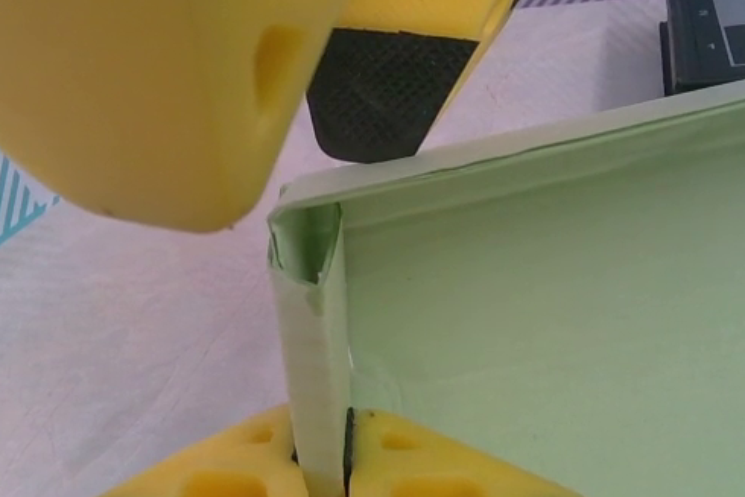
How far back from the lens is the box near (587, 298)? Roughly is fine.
0.11 m
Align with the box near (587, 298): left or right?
right
